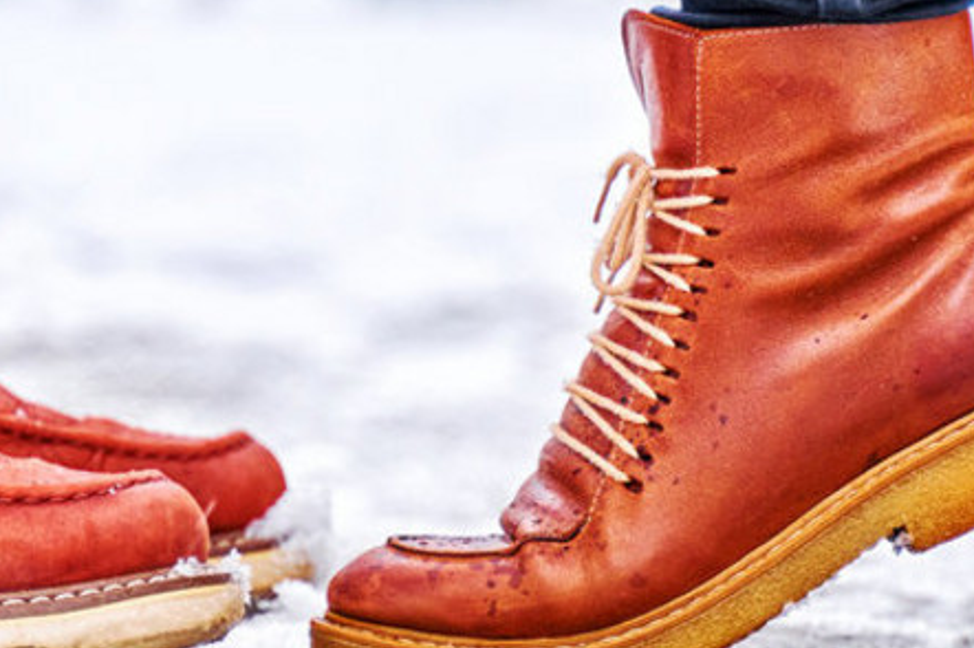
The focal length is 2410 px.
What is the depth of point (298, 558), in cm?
89.4
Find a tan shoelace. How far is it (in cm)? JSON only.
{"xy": [637, 305], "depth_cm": 71.3}
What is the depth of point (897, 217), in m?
0.70
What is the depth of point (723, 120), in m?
0.70
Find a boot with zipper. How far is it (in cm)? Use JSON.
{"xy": [761, 378], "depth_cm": 70.0}
